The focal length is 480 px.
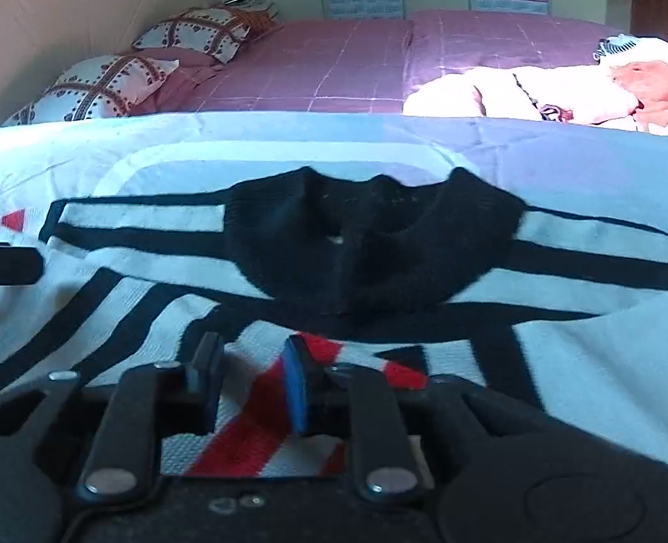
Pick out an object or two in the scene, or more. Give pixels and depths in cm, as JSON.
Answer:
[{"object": "folded red-and-white striped sleeve", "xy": [266, 431], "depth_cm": 12.6}]

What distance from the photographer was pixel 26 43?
3.406ft

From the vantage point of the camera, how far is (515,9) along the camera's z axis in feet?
6.598

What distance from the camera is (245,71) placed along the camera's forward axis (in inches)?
52.28

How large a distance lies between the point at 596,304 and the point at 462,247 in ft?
0.231

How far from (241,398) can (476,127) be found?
267mm

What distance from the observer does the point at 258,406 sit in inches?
5.18

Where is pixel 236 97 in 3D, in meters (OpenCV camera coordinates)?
(-0.252, -0.461, 1.186)

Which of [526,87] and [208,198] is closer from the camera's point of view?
[208,198]

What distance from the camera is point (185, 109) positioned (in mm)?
1149

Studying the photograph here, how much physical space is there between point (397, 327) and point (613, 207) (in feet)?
0.511

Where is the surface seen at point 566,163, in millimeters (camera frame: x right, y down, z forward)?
(153, -66, 278)

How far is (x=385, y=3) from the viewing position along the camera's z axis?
2118 mm

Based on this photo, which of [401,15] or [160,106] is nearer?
[160,106]

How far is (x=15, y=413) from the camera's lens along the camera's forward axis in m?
0.069

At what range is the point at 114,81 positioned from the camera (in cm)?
99.4

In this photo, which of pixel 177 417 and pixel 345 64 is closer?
pixel 177 417

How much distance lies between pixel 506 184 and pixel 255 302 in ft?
0.526
